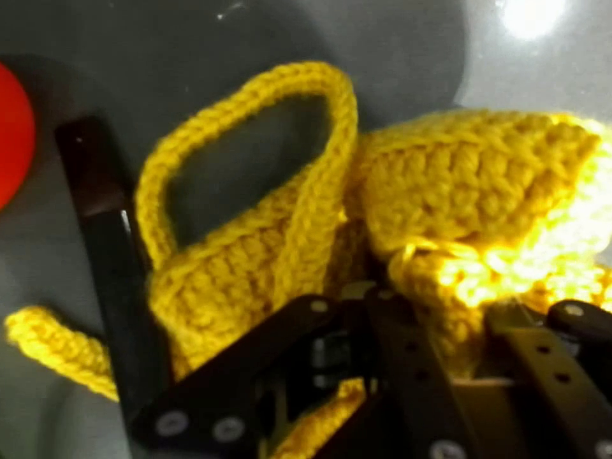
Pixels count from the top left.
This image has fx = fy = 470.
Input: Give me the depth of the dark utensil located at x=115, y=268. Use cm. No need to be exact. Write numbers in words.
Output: Seventeen centimetres.
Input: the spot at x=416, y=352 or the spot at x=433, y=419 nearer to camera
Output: The spot at x=433, y=419.
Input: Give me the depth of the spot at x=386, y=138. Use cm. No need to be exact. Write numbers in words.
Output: Fourteen centimetres.
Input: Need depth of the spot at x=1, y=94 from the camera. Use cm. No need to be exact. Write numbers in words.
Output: Fourteen centimetres.
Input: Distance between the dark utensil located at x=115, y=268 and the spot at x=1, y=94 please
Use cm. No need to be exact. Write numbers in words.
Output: Six centimetres.
